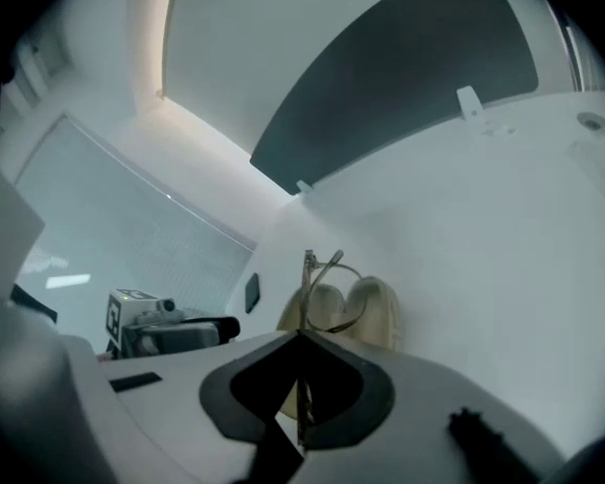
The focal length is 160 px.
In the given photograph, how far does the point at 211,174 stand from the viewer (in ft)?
2.39

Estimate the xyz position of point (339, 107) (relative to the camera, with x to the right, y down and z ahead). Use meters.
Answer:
(0.080, -0.303, 0.290)

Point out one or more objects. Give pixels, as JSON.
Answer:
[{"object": "wire-framed glasses", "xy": [327, 281]}, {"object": "case", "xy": [376, 310]}]

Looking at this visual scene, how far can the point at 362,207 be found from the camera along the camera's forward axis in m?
0.29

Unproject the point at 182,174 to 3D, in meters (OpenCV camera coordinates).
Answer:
(-0.600, -0.348, 0.651)

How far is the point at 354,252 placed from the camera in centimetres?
24.5

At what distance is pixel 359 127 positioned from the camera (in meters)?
0.31

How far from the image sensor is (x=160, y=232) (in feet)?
1.95

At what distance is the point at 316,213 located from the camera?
1.437 ft

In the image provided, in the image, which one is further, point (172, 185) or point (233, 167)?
point (233, 167)

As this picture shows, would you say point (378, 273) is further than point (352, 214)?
No

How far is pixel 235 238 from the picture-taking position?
2.590ft

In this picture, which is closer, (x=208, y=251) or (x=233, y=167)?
(x=208, y=251)

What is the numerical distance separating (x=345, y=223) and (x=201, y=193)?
2.432ft

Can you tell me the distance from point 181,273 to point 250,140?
2.377 ft

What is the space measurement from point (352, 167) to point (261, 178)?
2.002 feet

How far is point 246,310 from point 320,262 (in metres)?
0.30

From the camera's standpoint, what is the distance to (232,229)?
0.78 meters
